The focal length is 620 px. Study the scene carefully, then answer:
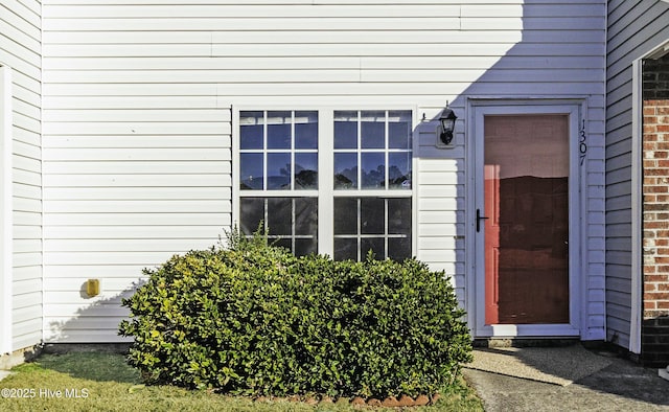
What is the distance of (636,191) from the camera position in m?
5.01

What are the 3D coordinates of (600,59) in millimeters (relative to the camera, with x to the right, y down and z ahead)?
(2444, -1349, 5684)

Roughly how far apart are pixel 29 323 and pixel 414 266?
3.39 m

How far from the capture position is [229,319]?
13.5 ft

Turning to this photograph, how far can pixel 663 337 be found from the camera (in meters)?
4.90

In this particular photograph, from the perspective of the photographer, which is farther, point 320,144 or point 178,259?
point 320,144

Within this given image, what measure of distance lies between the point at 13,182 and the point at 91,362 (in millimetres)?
1629

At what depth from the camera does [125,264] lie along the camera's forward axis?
5.66 metres

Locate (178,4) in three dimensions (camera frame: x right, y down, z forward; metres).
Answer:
(-1.43, -1.84, 5.66)

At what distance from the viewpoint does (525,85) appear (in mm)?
5688

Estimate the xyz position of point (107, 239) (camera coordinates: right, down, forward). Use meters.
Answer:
(-2.08, 0.31, 5.66)

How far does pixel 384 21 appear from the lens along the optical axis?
567 centimetres

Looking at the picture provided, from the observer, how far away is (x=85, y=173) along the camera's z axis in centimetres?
566

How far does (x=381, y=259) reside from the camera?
564 cm

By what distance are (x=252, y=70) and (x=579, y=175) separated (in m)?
3.15

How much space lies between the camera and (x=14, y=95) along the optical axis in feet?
16.9

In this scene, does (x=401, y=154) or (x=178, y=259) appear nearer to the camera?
(x=178, y=259)

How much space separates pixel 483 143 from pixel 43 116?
4.04 meters

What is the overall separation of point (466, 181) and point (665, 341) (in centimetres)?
206

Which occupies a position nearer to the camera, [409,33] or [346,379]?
[346,379]

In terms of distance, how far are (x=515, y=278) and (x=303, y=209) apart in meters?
2.07
